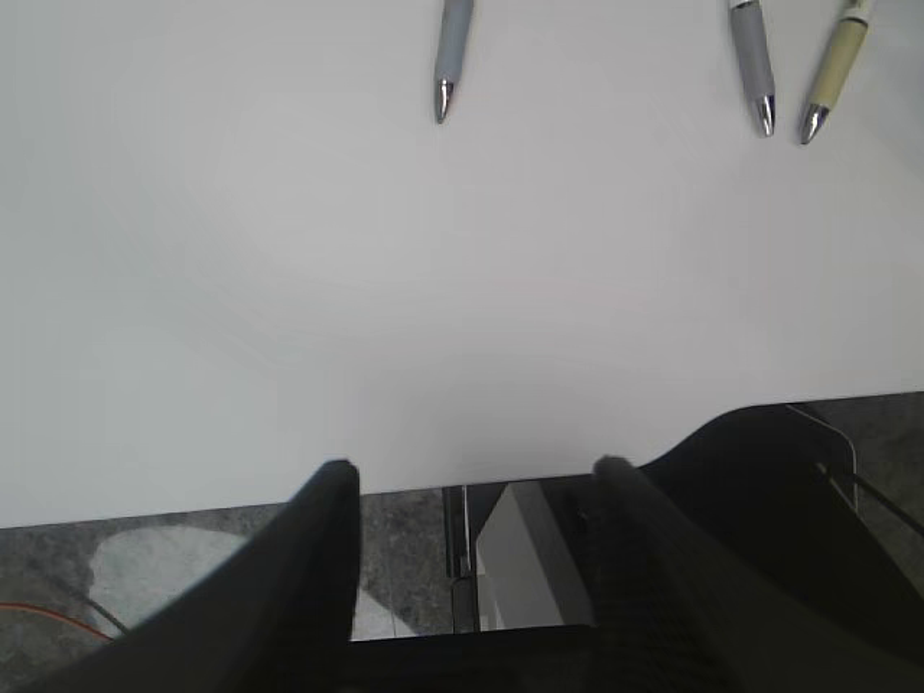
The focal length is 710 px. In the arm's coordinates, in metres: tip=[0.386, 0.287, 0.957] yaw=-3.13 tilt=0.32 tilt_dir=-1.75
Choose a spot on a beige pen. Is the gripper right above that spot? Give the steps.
Beige pen: pixel (852, 29)
Where the gripper would land: (444, 369)
Offset right in the picture ≈ 0.173 m
Offset up in the picture ≈ 0.147 m
Picture right, in the arm's axes = (cos(yaw), sin(yaw)) = (cos(-3.13), sin(-3.13)) = (-1.000, -0.012)
Picture up, in the arm's axes = (-sin(yaw), cos(yaw)) = (0.012, -1.000)
Move = offset right × picture right + offset up × picture up = 0.173 × (-1.000, -0.012) + 0.147 × (0.012, -1.000) = (-0.171, -0.149) m
Goal = tip + move = (0.386, 0.287) + (-0.171, -0.149) = (0.215, 0.138) m
Length of the move = √((-0.171)² + (-0.149)²) = 0.227 m
Lined up (within 0.02 m)? 0.227 ≥ 0.02, so no
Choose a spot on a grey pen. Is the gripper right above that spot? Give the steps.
Grey pen: pixel (443, 78)
Where the gripper would land: (444, 369)
Offset right in the picture ≈ -0.001 m
Offset up in the picture ≈ 0.123 m
Picture right, in the arm's axes = (cos(yaw), sin(yaw)) = (cos(-3.13), sin(-3.13)) = (-1.000, -0.012)
Picture up, in the arm's axes = (-sin(yaw), cos(yaw)) = (0.012, -1.000)
Move = offset right × picture right + offset up × picture up = -0.001 × (-1.000, -0.012) + 0.123 × (0.012, -1.000) = (0.002, -0.123) m
Goal = tip + move = (0.386, 0.287) + (0.002, -0.123) = (0.388, 0.164) m
Length of the move = √(0.002² + (-0.123)²) = 0.123 m
Lined up (within 0.02 m)? 0.123 ≥ 0.02, so no
